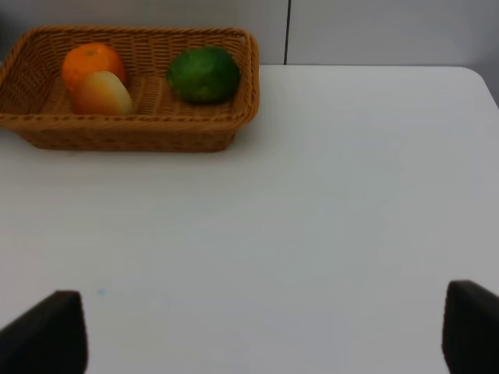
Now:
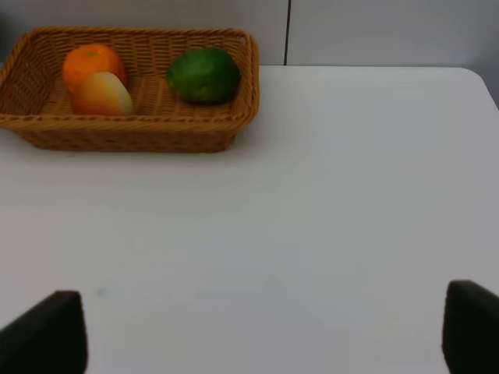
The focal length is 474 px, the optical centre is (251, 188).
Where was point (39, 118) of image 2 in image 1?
[38, 118]
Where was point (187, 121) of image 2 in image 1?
[187, 120]
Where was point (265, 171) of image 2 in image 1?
[265, 171]
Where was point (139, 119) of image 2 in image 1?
[138, 119]
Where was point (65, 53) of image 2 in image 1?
[65, 52]
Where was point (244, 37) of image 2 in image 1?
[244, 36]
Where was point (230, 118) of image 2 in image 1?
[230, 118]
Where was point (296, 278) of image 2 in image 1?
[296, 278]
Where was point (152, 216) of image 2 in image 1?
[151, 216]
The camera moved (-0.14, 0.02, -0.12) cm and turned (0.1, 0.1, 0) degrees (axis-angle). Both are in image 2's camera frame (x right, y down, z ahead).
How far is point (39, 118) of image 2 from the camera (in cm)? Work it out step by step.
Match in image 1: (38, 118)
Lens distortion: small
With the camera's turn undone = (38, 118) rotated by (-0.1, -0.1, 0) degrees = (37, 119)
Disparity in x = 37 - 39 = -2 px, too small to triangulate
Depth by eye ~ 48.7 cm
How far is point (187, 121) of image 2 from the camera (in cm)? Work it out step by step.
Match in image 1: (187, 120)
Lens distortion: small
With the camera's turn undone = (187, 120) rotated by (-0.1, -0.1, 0) degrees = (186, 121)
Disparity in x = 186 - 187 = -1 px, too small to triangulate
Depth by eye ~ 48.8 cm
